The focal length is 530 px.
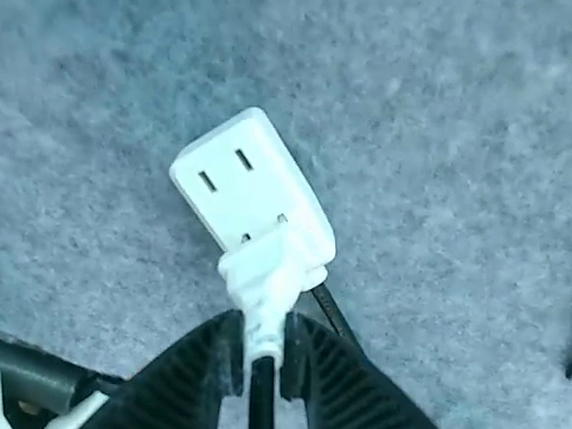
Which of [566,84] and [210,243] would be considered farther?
[210,243]

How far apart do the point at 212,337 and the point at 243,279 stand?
2.9cm

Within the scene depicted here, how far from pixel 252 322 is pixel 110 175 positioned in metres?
0.073

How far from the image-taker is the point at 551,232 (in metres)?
0.165

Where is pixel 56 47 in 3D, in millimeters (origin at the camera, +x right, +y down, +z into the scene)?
(-66, -47, 157)

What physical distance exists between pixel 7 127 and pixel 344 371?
5.01 inches

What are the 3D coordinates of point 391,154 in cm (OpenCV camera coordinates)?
(3.2, -1.8, 16.0)

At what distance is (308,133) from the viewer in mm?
160

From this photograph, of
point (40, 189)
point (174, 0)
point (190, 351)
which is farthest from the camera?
point (40, 189)

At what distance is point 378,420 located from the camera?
91mm

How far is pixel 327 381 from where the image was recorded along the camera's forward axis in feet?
0.341

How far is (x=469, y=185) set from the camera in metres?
0.162

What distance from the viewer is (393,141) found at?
0.159m

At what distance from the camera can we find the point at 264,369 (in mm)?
119

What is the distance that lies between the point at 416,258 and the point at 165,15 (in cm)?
10.4

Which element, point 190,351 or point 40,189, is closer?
point 190,351

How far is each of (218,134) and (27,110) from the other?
0.060 metres

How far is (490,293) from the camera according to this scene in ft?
0.570

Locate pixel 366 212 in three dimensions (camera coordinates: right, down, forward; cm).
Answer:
(2.5, -0.1, 16.7)

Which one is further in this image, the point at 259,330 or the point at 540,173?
the point at 540,173

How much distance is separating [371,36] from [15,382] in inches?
6.48

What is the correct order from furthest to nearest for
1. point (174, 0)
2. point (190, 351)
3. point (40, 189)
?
point (40, 189)
point (174, 0)
point (190, 351)

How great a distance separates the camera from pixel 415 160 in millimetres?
160
